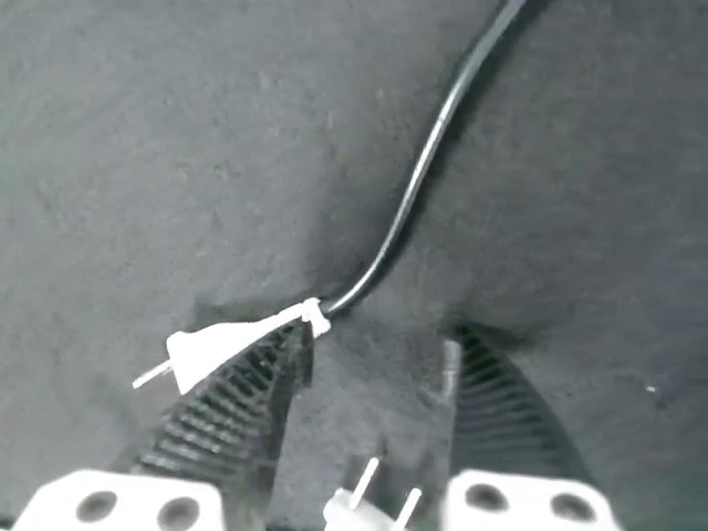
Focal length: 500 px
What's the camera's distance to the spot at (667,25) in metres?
The camera is separated from the spot at (667,25) by 0.095 m.
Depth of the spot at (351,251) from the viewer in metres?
The camera is separated from the spot at (351,251) by 0.126 m.
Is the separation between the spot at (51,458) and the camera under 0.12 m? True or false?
False.
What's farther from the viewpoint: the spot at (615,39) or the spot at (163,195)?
Of the two, the spot at (615,39) and the spot at (163,195), the farther is the spot at (163,195).
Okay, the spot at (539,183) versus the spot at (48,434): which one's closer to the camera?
Of the spot at (539,183) and the spot at (48,434), nearest the camera position is the spot at (539,183).
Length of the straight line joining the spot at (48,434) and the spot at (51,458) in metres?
Measured point to point, the spot at (48,434) and the spot at (51,458) are 0.010 m apart.
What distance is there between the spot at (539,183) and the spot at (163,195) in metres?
The vector from the spot at (539,183) to the spot at (163,195) has a length of 0.094 m.
